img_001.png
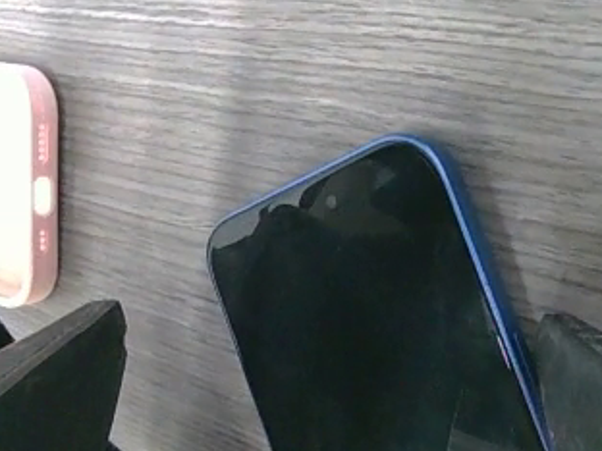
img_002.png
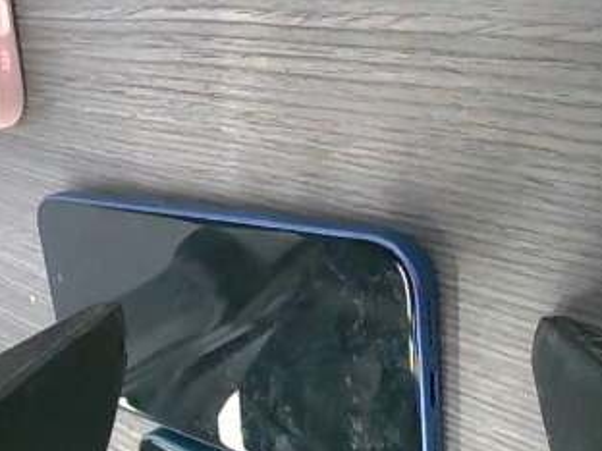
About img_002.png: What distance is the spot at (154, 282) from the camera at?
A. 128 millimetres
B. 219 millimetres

B.

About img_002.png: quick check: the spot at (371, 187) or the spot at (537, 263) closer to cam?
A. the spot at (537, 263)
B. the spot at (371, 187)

A.

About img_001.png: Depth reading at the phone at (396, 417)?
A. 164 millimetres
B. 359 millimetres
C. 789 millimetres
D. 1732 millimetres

A.

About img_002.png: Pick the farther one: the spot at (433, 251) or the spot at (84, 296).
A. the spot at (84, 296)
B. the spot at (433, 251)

A.

